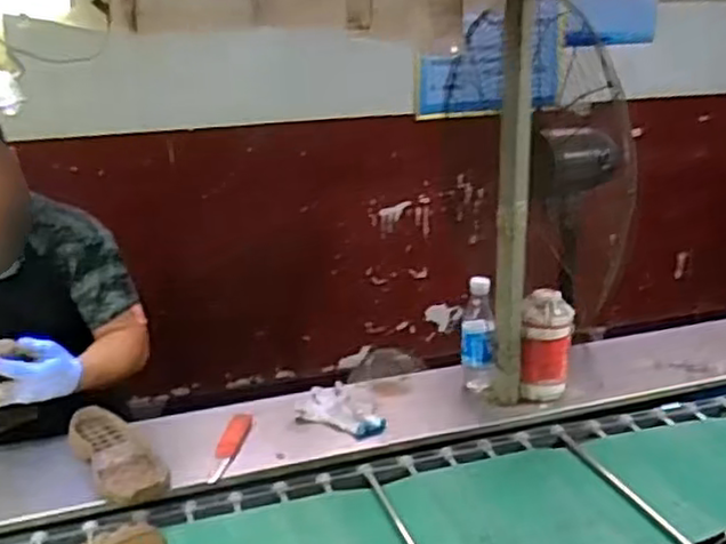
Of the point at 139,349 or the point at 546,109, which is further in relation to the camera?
the point at 546,109

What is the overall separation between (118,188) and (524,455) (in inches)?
64.08

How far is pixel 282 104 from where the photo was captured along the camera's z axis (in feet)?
8.251

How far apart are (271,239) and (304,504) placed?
164.5 centimetres

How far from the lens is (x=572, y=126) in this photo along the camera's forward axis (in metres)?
1.701

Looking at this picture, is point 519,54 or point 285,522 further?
point 519,54

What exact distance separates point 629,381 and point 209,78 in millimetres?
1525

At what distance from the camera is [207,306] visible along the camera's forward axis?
2.660 m

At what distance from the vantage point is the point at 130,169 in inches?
95.88

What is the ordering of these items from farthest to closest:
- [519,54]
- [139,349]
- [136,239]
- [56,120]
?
[136,239] → [56,120] → [139,349] → [519,54]

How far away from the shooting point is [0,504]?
116.1 cm

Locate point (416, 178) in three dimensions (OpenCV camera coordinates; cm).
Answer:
(19.0, -33.3, 278.3)

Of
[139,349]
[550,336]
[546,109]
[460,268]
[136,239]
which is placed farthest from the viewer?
[460,268]

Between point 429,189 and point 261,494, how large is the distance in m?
1.756

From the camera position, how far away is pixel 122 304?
5.040 feet

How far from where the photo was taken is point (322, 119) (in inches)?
102.16

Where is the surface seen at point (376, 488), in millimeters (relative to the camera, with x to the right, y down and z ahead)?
(20, 334, 1201)

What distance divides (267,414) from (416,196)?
1.590 m

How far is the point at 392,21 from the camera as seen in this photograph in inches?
46.83

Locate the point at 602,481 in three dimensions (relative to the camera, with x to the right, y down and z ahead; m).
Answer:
(0.378, 0.331, 1.228)

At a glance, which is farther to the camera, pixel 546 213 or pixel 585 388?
pixel 546 213

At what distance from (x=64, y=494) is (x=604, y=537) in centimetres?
79.9

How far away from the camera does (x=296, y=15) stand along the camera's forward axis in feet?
3.841
